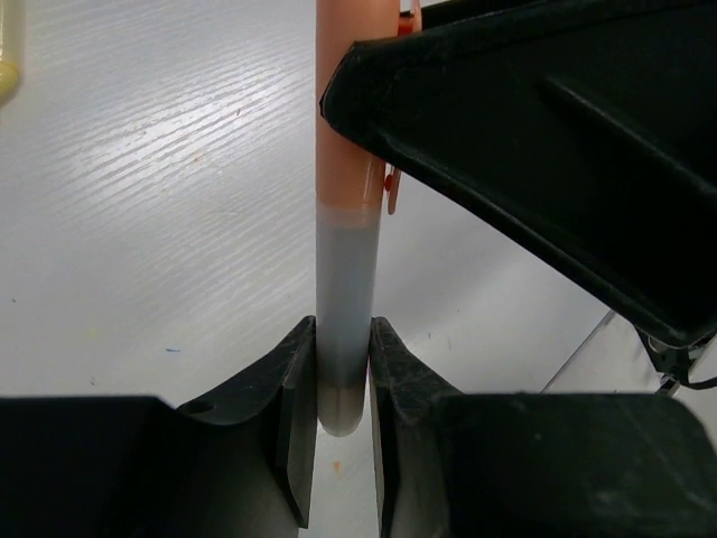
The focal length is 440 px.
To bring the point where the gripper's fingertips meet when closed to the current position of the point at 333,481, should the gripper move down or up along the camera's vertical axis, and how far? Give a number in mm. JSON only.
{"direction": "down", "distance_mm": 99}

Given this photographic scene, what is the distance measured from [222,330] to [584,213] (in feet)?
0.63

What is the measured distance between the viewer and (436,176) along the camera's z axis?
7.7 cm

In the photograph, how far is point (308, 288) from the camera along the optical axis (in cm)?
25.0

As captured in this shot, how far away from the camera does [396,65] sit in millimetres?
70

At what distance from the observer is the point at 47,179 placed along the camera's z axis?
0.20 meters

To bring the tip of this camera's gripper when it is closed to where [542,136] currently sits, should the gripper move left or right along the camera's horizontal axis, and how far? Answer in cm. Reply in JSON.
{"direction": "right", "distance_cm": 3.6}

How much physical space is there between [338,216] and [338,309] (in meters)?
0.02

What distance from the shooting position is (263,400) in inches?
2.97

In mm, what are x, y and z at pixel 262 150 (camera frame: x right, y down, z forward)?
(-55, -70, 245)

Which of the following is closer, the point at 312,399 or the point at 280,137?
the point at 312,399

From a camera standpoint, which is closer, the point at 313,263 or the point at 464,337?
the point at 313,263

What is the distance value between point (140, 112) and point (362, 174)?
0.599ft

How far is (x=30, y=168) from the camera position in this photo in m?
0.20

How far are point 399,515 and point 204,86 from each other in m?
0.25

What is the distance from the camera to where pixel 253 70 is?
0.25 meters

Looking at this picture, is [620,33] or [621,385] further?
[621,385]

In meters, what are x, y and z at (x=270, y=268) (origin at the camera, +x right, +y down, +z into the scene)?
(-0.050, -0.004, 0.241)

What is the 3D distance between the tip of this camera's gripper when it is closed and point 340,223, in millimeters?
63

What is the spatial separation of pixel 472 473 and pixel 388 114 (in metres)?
0.06

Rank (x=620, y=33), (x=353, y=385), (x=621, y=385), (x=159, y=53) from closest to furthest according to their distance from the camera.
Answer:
(x=620, y=33) → (x=353, y=385) → (x=159, y=53) → (x=621, y=385)

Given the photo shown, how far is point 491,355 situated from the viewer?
30.6 centimetres

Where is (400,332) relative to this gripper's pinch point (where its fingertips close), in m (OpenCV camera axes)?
(0.030, 0.019, 0.125)

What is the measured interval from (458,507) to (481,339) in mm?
285

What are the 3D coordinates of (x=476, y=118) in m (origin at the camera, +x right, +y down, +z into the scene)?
(0.019, -0.026, 0.073)

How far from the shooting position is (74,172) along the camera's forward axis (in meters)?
0.20

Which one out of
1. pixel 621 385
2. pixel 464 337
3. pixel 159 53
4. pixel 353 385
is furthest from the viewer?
pixel 621 385
